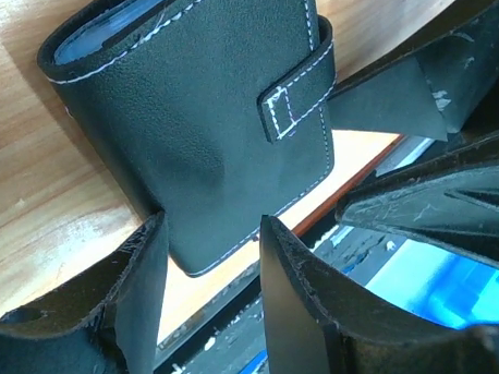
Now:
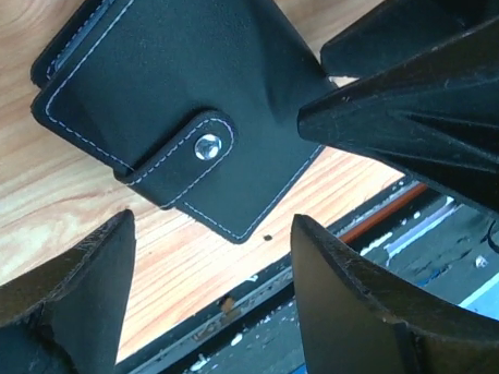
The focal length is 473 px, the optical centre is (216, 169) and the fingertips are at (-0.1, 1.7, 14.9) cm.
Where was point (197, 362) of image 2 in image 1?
[173, 373]
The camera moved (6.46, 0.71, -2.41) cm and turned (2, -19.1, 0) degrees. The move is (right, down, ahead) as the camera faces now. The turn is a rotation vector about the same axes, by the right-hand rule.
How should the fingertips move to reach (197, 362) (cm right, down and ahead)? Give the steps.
Match in image 1: (173, 373)
Lens distortion: small
With the camera's turn undone = (173, 373) rotated by (-2, 19.1, 0) degrees = (334, 399)
Disparity in x = 334 - 197 = 137 px
Pixels from centre = 334 - 216 = 118 px
Depth = (focal length * move right - pixels from centre * move ahead) / disparity = (473 * 6.46 - 118 * (-2.41)) / 137 = (3055.58 - (-284.38)) / 137 = 3339.96 / 137 = 24.4 cm
Right of the camera = (x - centre x) * depth / focal length = (197 - 216) * 24.4 / 473 = -1.0 cm
Down from the camera = (y - centre y) * depth / focal length = (362 - 169) * 24.4 / 473 = 10.0 cm
From the fingertips = (right, down, depth) - fingertips = (-1.0, 10.0, 24.4) - (-0.1, 1.7, 14.9) = (-0.9, 8.3, 9.5) cm
Between the fingers? no
